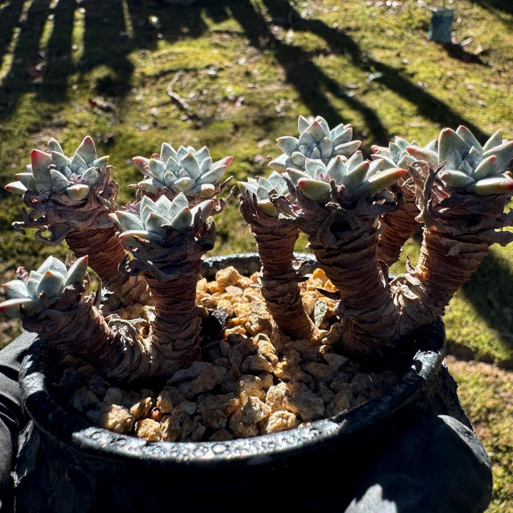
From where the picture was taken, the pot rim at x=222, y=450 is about 187 millimeters away.
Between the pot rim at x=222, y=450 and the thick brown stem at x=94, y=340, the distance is 54 millimeters.
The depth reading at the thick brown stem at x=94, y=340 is 215 millimeters.
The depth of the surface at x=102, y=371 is 226 millimeters.
